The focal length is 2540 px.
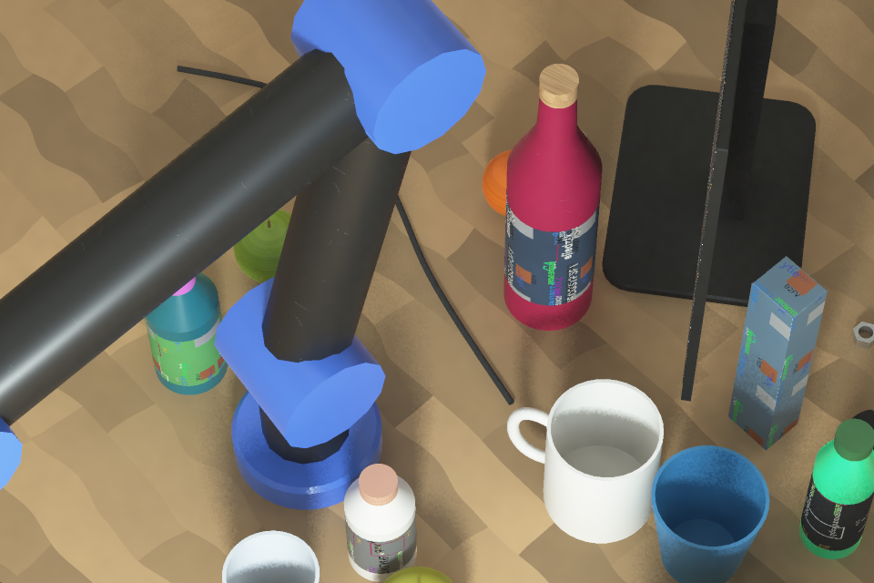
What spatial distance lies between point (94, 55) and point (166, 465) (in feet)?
1.43

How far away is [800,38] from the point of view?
2328 mm

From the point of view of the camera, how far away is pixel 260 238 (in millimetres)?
2144

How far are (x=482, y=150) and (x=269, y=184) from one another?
1.866 feet

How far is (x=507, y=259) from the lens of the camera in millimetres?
2114

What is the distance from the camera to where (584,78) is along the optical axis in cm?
230.5

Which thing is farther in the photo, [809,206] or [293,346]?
[809,206]

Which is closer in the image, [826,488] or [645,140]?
[826,488]

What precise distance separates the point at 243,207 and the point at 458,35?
0.19 metres

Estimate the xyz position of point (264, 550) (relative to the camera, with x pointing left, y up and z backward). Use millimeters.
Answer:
(133, -199, -1954)

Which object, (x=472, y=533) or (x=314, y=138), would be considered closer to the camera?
(x=314, y=138)

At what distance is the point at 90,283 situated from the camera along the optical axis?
1.71 m

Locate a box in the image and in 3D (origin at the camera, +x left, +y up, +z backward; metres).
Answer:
[777, 352], at (-0.265, -0.047, -1.976)

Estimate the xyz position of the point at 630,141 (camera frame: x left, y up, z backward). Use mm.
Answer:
(-172, 133, -2255)

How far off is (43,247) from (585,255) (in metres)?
0.48

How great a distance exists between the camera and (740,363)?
203.6 cm

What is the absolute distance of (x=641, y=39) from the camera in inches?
91.69

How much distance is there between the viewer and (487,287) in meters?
2.19
